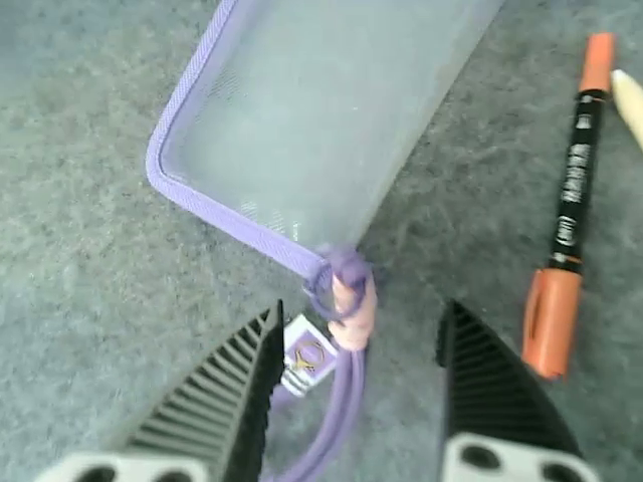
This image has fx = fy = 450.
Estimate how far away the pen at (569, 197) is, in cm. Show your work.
Physical size ~ 14.3 cm
Edge pixels: (540, 373), (598, 33)
Size in pixels = sqrt((598 - 540)**2 + (373 - 33)**2) = 345 px
Distance from the camera = focal length * physical size / size in pixels = 450 * 14.3 / 345 = 18.7 cm
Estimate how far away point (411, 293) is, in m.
0.200
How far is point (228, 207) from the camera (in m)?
0.228
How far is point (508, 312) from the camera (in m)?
0.189
